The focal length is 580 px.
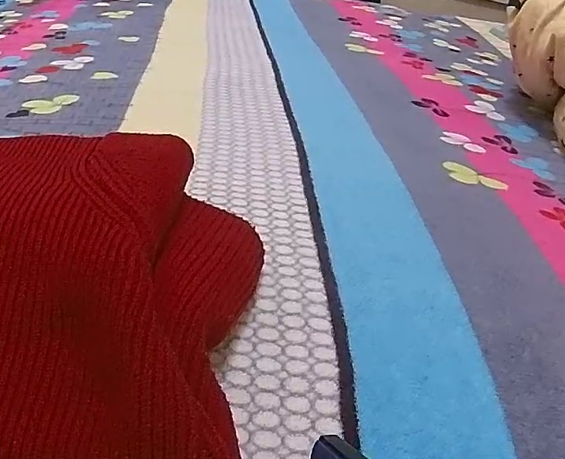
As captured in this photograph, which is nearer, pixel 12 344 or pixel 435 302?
pixel 12 344

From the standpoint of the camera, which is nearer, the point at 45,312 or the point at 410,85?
the point at 45,312

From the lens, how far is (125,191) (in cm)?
33.0

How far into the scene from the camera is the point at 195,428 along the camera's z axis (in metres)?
0.225

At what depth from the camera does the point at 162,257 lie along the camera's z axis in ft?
1.034

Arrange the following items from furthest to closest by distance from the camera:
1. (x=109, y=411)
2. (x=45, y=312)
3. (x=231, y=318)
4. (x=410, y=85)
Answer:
(x=410, y=85)
(x=231, y=318)
(x=45, y=312)
(x=109, y=411)

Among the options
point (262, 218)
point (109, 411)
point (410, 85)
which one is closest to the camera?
point (109, 411)

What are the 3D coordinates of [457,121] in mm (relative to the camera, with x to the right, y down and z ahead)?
(267, -165, 855)

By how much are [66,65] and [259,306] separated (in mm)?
638

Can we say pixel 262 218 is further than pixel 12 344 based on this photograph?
Yes

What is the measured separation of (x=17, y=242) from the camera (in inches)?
11.18

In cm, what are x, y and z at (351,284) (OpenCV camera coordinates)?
(5.1, 3.9, 43.4)

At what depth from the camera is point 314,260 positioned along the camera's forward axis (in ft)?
1.490

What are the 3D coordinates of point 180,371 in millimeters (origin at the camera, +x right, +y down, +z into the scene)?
(-43, 61, 244)

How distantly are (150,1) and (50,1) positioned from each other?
253 millimetres

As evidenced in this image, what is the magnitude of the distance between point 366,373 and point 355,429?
47 millimetres

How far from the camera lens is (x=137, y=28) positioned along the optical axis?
1092mm

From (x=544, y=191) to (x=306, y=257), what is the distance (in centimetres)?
38.8

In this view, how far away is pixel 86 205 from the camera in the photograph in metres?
0.308

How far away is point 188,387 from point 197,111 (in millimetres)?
526

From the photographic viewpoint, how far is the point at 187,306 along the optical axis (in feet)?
0.949

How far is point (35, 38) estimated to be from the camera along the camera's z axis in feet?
3.241

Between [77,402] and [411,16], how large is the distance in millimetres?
1560
